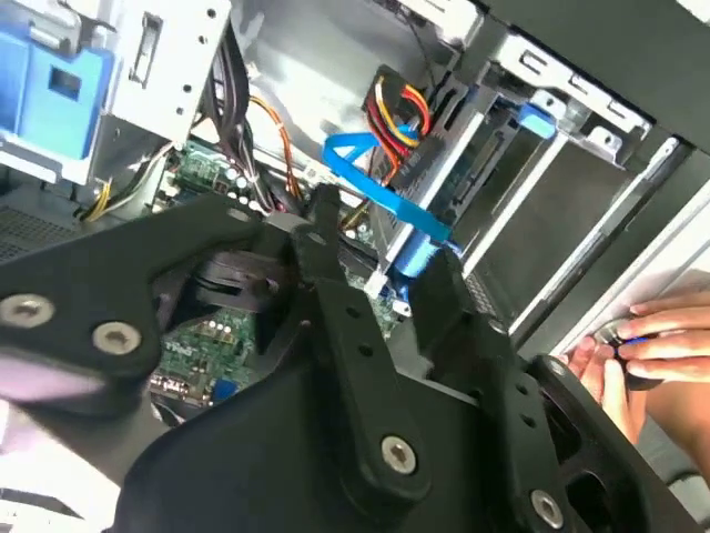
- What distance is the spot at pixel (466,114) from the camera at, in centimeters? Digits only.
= 22.1
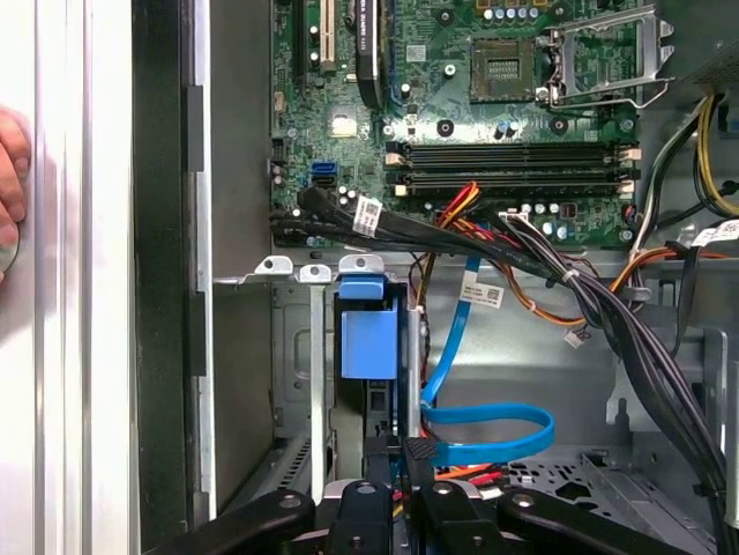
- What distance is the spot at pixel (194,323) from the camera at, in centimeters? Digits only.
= 17.0
